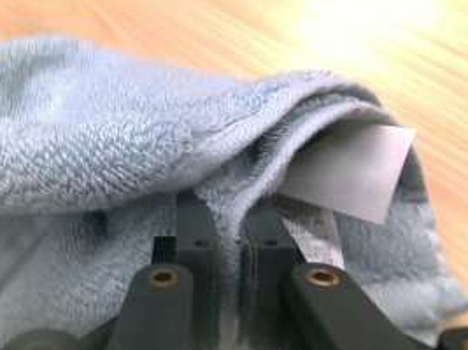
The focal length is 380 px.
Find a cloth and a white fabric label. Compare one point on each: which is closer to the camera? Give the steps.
Cloth: at (11, 153), depth ≈ 9.1 cm
White fabric label: at (342, 177), depth ≈ 12.1 cm
Compare the depths: 9.1 < 12.1
Answer: cloth
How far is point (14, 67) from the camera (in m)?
0.184
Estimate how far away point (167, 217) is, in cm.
11.0
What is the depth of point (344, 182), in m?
0.120
